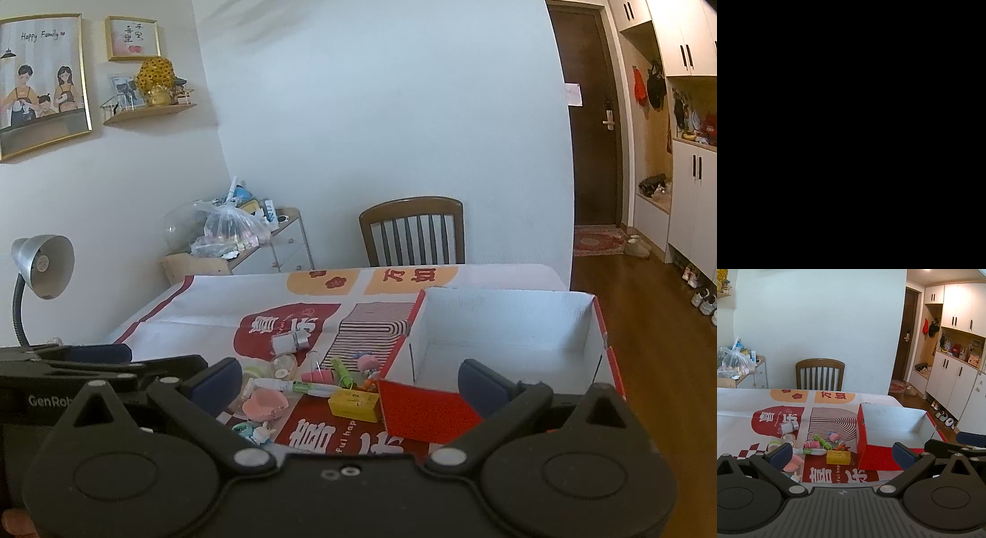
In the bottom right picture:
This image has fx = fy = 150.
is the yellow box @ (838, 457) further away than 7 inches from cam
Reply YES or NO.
YES
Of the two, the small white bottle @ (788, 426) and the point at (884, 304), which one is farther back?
the point at (884, 304)
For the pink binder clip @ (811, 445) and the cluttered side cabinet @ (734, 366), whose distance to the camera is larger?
the cluttered side cabinet
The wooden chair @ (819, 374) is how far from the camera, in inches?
57.5 inches
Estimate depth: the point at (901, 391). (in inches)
116.6 inches
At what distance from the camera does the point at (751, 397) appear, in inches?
27.1 inches
